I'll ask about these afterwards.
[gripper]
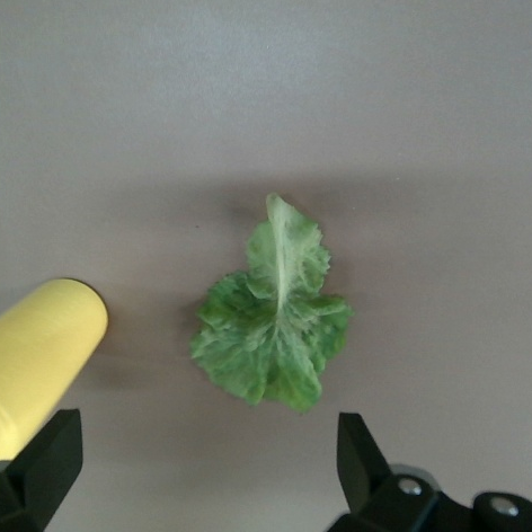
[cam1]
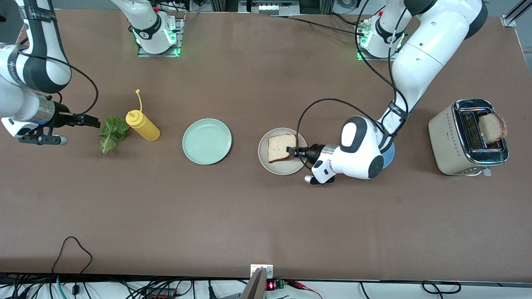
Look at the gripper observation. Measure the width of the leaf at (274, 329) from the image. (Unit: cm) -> ~11.0 cm.
